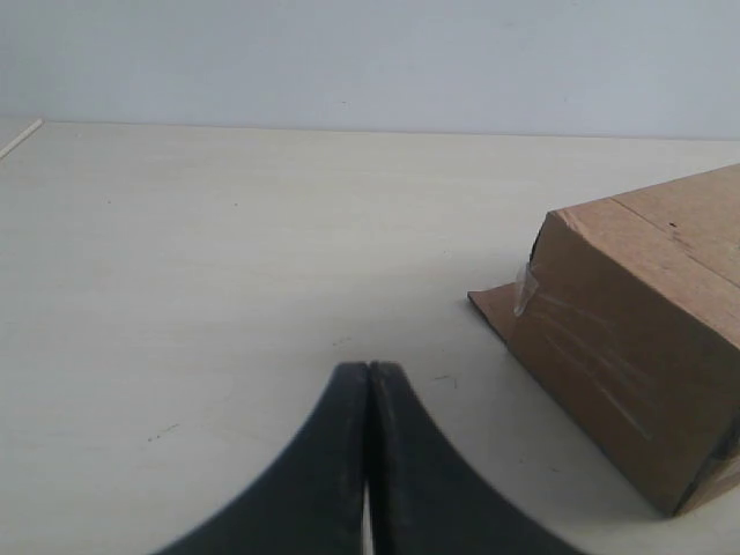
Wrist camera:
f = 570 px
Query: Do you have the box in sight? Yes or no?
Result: Yes.
